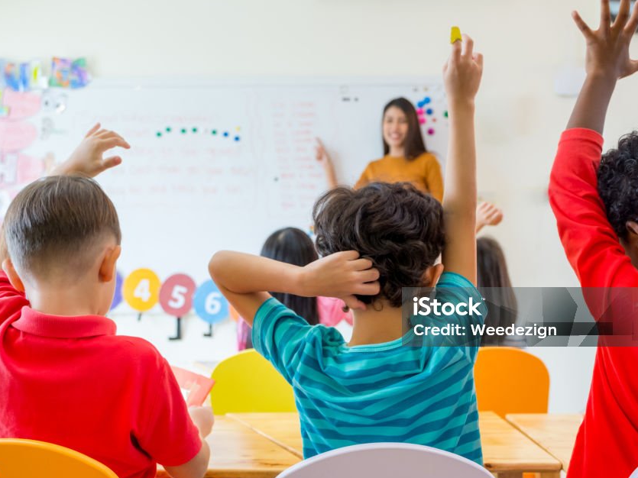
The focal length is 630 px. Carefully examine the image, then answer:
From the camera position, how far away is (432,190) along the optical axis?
3103mm

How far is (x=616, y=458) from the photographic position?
99 cm

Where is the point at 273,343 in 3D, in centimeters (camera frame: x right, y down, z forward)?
(-7, 17, 103)

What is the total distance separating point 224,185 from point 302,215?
422mm

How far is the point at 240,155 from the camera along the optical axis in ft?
10.4

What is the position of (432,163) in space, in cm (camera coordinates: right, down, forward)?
(55, -37, 309)

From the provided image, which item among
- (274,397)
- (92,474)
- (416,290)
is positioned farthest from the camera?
(274,397)

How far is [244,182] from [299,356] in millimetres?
2272

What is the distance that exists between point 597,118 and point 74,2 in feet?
9.68

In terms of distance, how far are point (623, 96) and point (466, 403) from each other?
8.42 feet

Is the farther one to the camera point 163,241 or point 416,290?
point 163,241

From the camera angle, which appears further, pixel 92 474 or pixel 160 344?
pixel 160 344

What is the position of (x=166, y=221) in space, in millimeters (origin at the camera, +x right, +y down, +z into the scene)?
(-766, -91, 3200)

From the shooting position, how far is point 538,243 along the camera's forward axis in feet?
10.3

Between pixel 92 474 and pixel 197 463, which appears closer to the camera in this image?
pixel 92 474

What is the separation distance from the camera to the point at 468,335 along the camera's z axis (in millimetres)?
981

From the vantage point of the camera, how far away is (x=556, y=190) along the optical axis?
1.03m

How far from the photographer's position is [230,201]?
3194mm

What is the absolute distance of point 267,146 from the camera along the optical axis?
317 cm

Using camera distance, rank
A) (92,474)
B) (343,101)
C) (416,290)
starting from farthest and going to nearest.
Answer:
(343,101) > (416,290) > (92,474)

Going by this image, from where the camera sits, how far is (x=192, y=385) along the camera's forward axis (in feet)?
4.51

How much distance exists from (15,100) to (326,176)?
63.7 inches

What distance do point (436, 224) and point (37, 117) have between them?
276 cm
